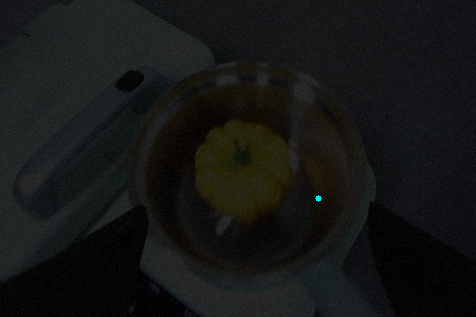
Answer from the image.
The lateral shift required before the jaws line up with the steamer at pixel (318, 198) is 4.8cm right.
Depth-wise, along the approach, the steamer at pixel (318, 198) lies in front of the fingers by 15.0cm.
